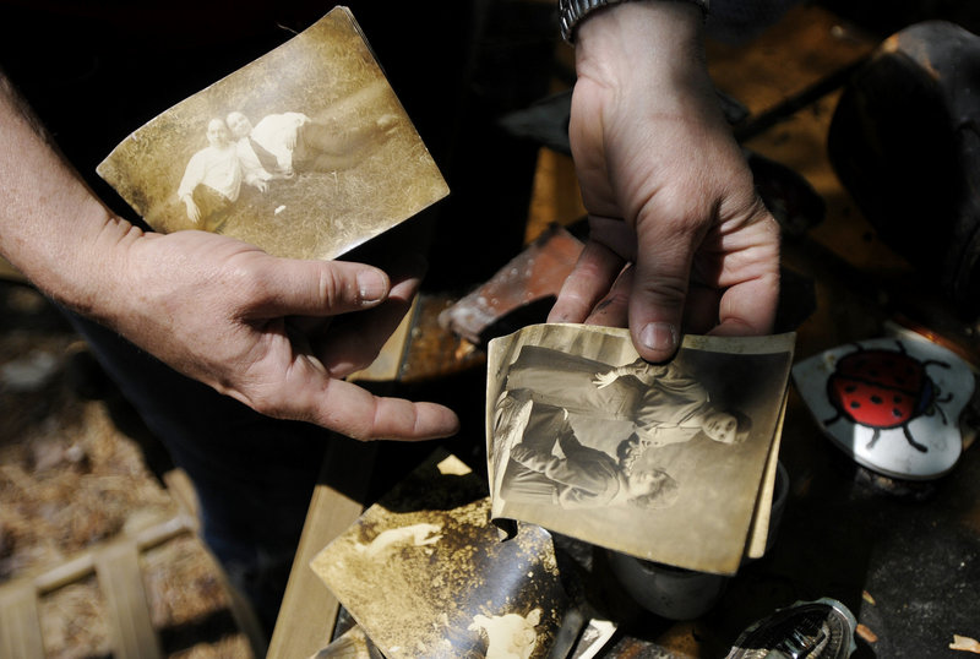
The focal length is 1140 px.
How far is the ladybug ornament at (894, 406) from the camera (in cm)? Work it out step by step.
Opposite edges: (793, 383), (975, 383)
True span: about 9.7 cm
Span in pixels = 975 - 793 = 182 px
Depth = focal length * true span / span in pixels = 1140 * 9.7 / 182 = 60.8 cm
